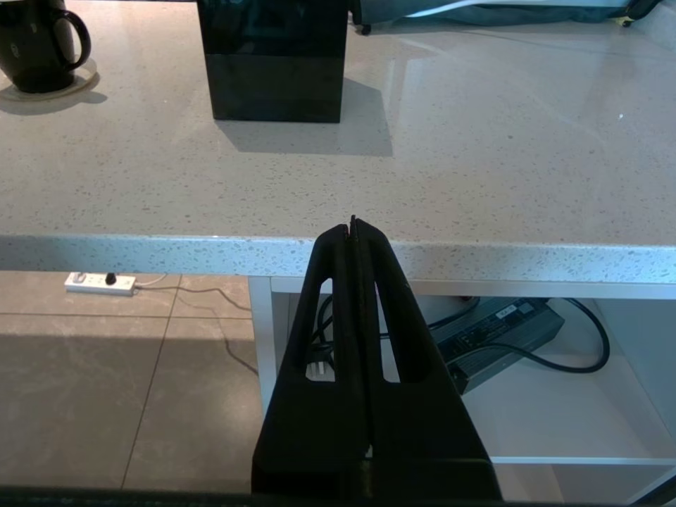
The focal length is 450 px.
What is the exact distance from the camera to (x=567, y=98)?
0.530 m

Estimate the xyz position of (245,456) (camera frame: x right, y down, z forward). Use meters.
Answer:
(-0.221, 0.483, 1.064)

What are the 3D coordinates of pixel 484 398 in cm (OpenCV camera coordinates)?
(22.7, 22.5, 71.5)

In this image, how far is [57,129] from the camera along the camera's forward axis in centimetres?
42.0

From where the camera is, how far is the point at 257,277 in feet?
1.141

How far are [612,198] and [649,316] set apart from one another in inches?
18.78

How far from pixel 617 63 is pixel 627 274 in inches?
15.75

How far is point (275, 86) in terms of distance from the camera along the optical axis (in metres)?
0.430

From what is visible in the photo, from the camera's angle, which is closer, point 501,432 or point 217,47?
point 217,47

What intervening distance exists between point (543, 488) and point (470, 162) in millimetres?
913

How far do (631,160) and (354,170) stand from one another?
10.51 inches

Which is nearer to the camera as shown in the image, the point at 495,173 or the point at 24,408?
the point at 495,173

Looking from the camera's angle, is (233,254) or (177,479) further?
(177,479)

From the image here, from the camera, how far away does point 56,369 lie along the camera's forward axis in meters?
1.168

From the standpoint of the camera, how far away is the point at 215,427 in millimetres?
1099

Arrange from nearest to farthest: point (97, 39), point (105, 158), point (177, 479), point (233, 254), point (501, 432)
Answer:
point (233, 254) → point (105, 158) → point (97, 39) → point (501, 432) → point (177, 479)

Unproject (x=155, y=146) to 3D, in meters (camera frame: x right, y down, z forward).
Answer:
(-0.167, -0.097, 0.406)

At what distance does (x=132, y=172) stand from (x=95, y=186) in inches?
1.28

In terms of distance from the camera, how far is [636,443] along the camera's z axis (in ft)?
2.300

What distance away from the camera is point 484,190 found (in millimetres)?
390

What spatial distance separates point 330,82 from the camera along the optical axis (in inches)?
16.81

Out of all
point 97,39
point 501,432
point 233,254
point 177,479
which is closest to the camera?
point 233,254

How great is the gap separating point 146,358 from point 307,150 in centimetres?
101.0
